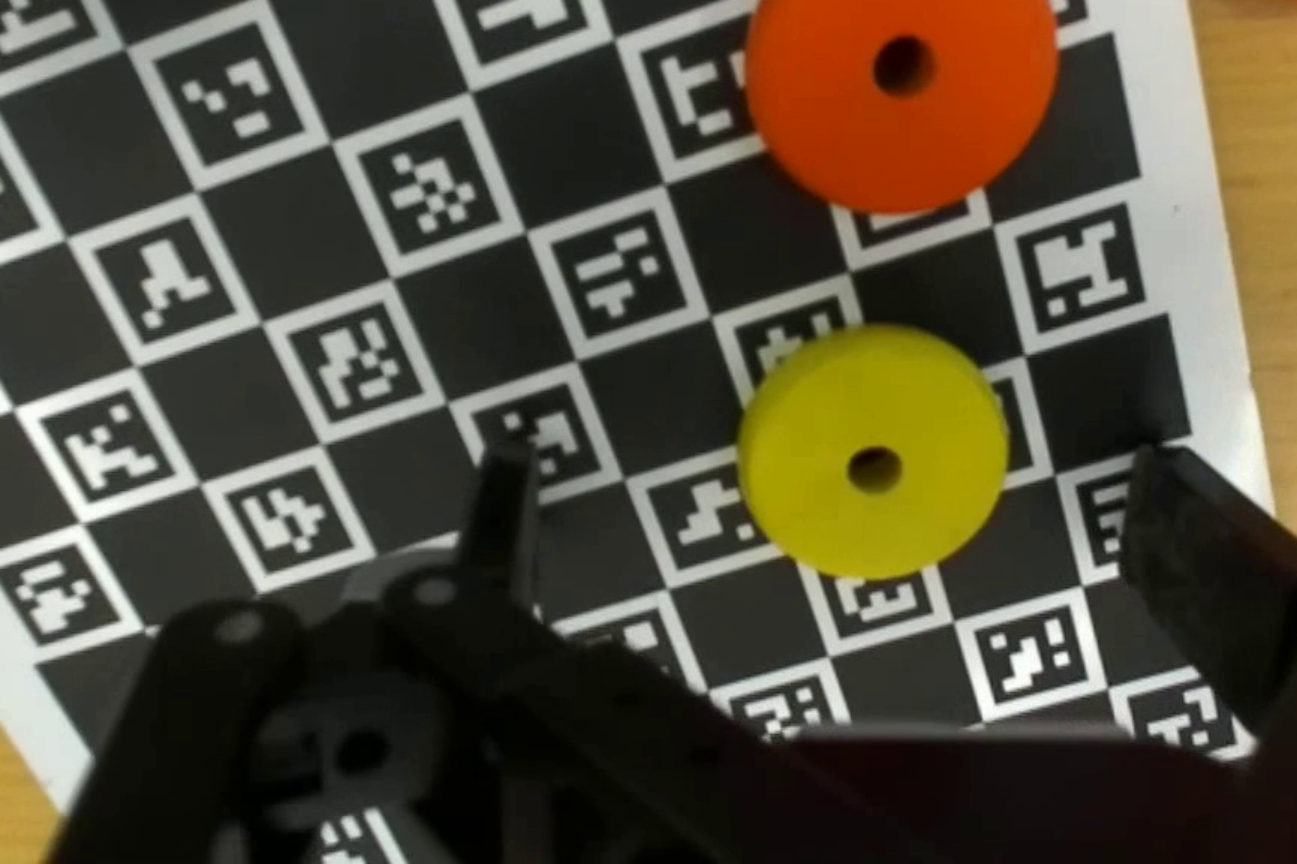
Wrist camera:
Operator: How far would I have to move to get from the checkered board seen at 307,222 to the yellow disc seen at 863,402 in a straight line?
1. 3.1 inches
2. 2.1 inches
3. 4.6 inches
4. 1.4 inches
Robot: 1.
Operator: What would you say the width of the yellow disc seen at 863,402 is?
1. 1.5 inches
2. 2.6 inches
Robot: 1.
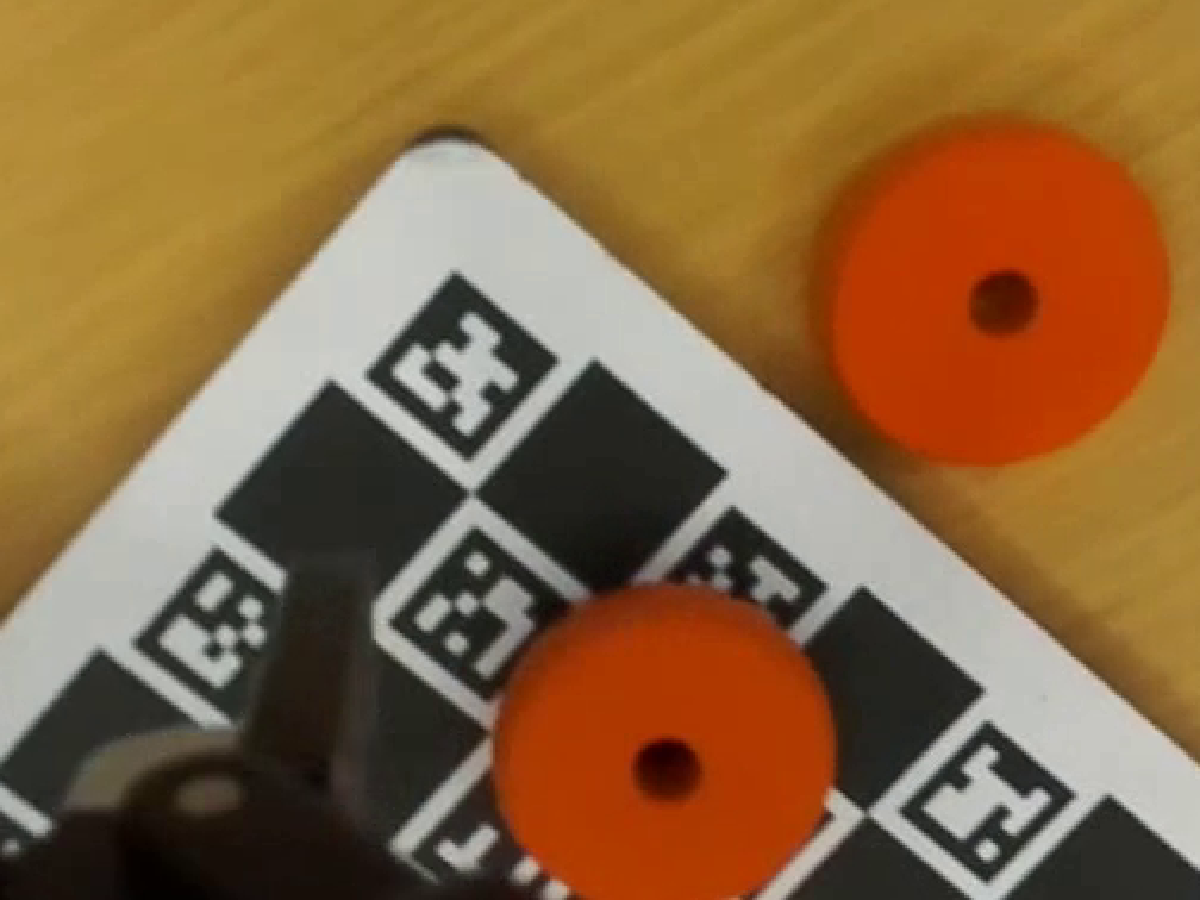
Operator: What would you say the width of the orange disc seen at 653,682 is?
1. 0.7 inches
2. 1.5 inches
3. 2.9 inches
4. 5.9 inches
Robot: 2.
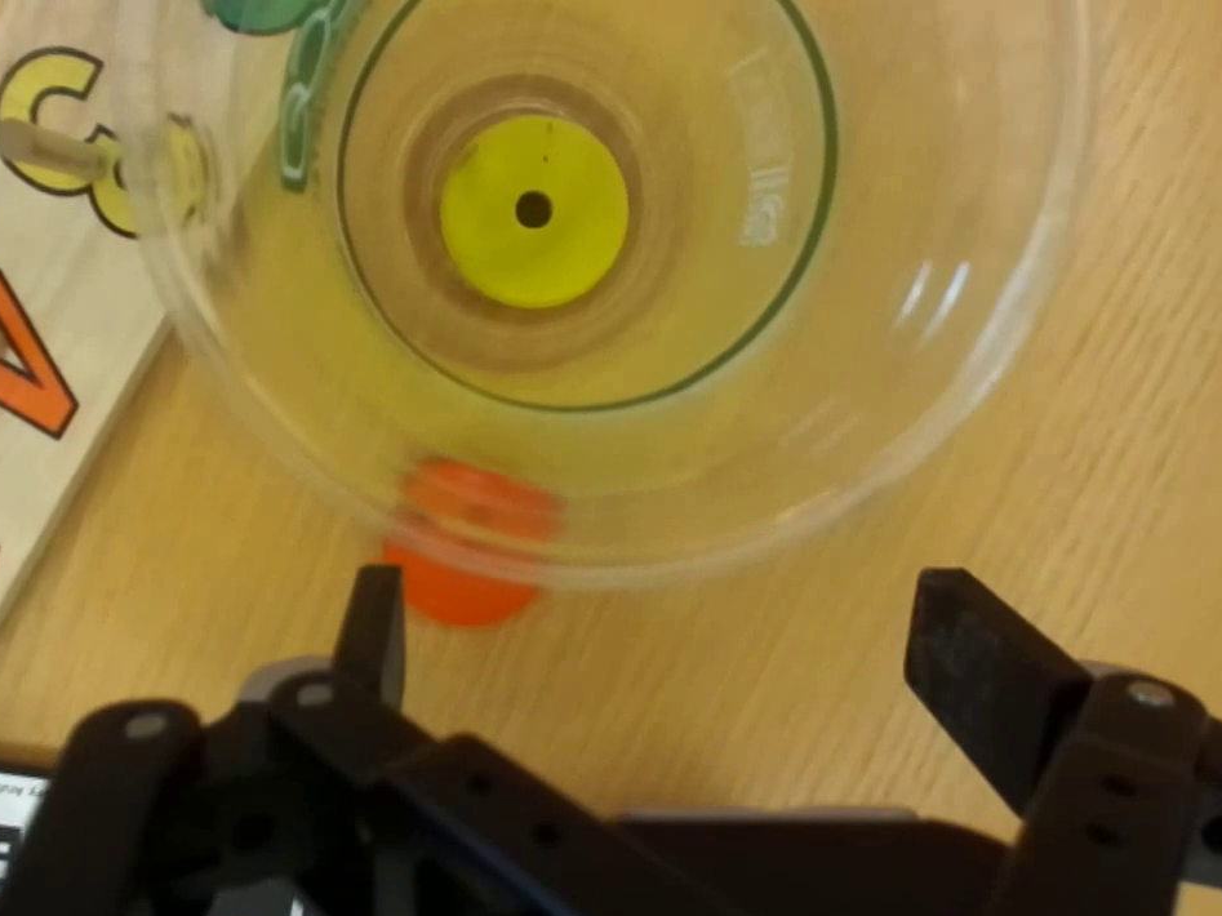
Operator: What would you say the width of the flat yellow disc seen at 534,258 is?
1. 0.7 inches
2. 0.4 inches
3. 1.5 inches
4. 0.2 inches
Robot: 3.
